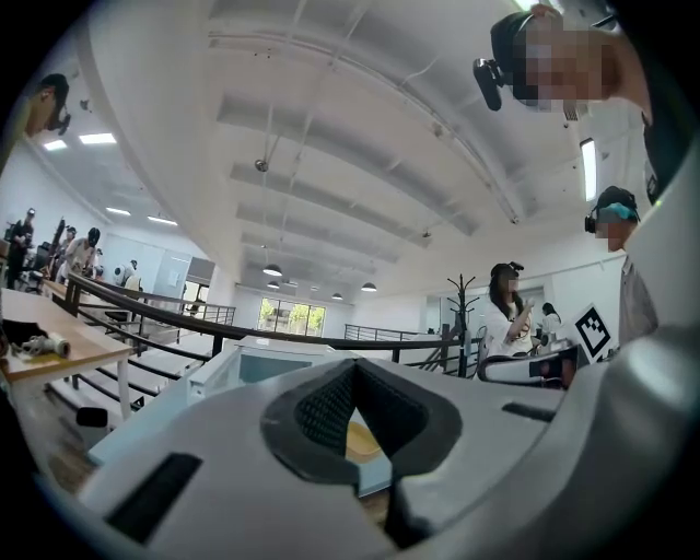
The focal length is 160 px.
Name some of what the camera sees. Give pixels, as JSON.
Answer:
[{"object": "food container", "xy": [360, 440]}]

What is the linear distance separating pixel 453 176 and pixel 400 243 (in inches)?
95.82

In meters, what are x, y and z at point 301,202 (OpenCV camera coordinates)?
(-1.109, -1.716, 3.458)

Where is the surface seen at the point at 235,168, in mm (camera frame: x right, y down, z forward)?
(-2287, -2196, 2550)

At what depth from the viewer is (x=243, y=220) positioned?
12.478 feet

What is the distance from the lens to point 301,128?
5.999 feet

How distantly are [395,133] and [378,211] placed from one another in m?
1.882

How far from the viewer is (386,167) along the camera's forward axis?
98.19 inches

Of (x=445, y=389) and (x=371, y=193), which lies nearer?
(x=445, y=389)

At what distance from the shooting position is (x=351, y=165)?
7.793ft

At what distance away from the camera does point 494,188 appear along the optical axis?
2064 mm

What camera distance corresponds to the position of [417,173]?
2.508 m

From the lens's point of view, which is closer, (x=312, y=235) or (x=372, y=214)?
(x=372, y=214)

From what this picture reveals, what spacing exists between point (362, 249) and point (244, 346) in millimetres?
4619

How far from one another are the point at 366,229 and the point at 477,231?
9.603ft

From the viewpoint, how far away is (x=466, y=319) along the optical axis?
60.59 inches

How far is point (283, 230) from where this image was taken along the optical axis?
163.63 inches

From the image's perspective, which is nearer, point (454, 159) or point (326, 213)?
point (454, 159)
